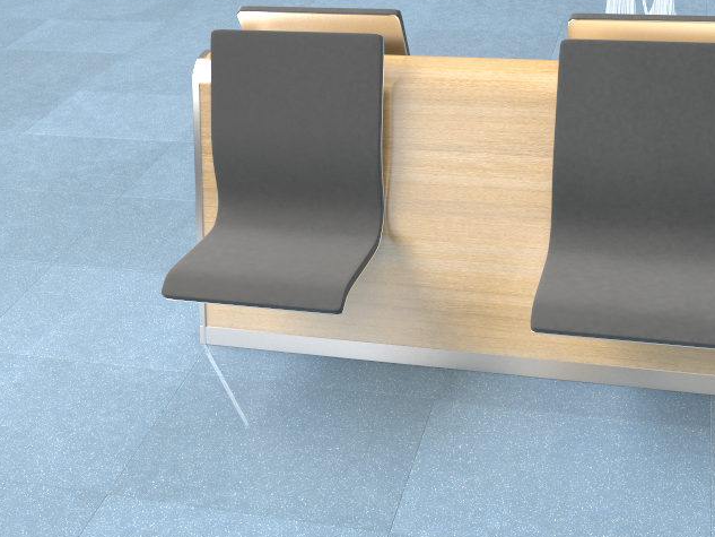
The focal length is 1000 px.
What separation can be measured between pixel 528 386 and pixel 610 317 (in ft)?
1.65

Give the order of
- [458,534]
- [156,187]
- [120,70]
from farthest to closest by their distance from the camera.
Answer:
[120,70], [156,187], [458,534]

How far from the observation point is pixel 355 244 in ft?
9.05

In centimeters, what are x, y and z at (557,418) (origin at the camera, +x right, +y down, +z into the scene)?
(53, 40, 265)

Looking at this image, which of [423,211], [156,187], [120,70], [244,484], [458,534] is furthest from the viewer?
[120,70]

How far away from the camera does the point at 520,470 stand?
8.20ft

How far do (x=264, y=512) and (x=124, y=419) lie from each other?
1.88 ft

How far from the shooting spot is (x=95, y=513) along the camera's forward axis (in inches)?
99.6

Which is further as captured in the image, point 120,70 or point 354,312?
point 120,70

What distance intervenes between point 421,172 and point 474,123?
202mm

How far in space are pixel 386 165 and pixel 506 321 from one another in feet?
1.81

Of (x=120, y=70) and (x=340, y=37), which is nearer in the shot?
(x=340, y=37)

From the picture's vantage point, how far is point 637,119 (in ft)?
8.22

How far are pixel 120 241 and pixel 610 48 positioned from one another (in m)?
1.95

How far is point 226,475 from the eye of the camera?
2596 mm

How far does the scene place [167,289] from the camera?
2.64 meters

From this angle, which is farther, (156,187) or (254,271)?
(156,187)

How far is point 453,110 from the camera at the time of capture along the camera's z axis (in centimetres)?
271

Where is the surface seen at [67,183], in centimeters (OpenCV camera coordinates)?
(-116, -34, 411)

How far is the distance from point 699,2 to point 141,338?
372 cm

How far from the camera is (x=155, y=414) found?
2.83 metres

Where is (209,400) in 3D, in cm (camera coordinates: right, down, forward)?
(-41, 37, 286)

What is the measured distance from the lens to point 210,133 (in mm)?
2936
